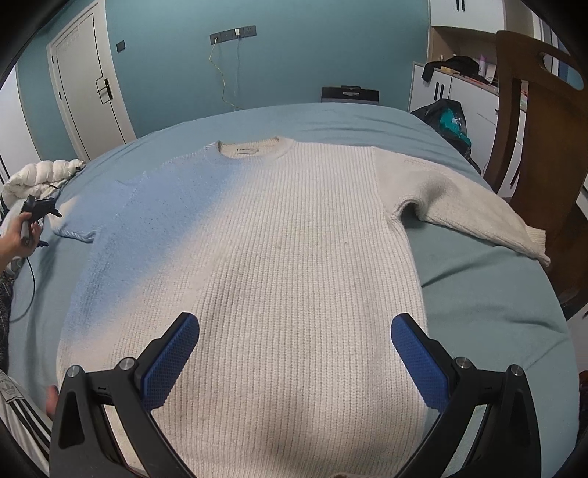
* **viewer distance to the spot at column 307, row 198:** 353 millimeters.
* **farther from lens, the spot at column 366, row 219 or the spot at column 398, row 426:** The spot at column 366, row 219.
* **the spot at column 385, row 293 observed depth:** 241 millimeters.
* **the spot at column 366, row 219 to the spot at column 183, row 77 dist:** 1773 millimeters.
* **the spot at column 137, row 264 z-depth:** 288 millimeters.
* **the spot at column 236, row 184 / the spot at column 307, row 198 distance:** 140 millimeters.
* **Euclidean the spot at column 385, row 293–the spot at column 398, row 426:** 151 millimeters.
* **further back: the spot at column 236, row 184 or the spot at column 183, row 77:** The spot at column 183, row 77.
